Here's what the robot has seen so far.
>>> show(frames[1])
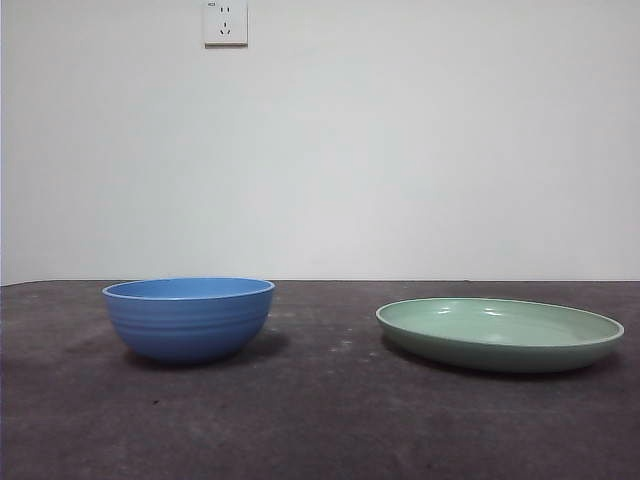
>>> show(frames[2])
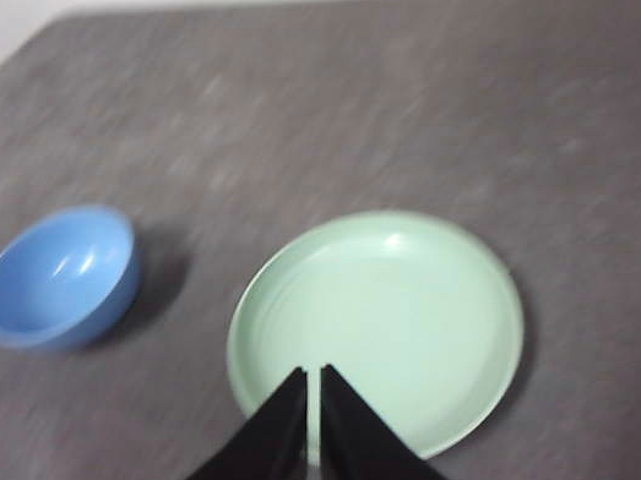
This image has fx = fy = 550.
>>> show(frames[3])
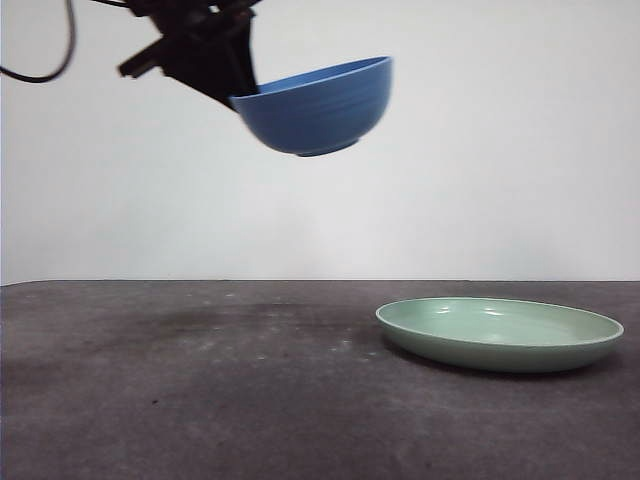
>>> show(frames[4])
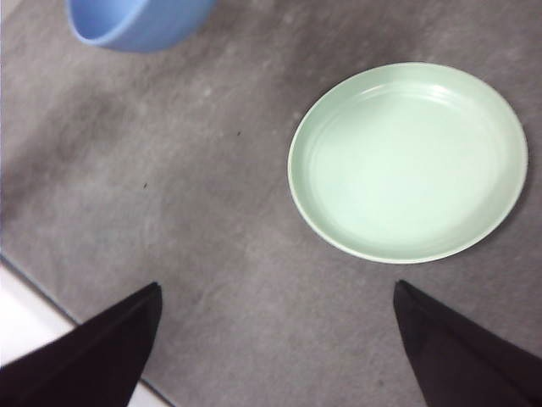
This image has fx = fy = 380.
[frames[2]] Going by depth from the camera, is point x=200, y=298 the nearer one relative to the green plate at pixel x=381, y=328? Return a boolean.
False
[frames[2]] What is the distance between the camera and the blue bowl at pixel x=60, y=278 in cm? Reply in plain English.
Maybe 50.5 cm.
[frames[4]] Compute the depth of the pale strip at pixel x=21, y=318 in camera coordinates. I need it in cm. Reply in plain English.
Around 40.9 cm.
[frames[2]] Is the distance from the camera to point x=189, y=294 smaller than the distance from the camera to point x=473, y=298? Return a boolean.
False
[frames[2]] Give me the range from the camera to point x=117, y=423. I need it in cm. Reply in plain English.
40.5 cm from the camera.
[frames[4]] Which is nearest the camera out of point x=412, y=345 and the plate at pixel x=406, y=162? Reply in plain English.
Point x=412, y=345, I think.
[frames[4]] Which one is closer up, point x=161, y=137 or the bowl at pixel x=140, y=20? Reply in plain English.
The bowl at pixel x=140, y=20, by the look of it.
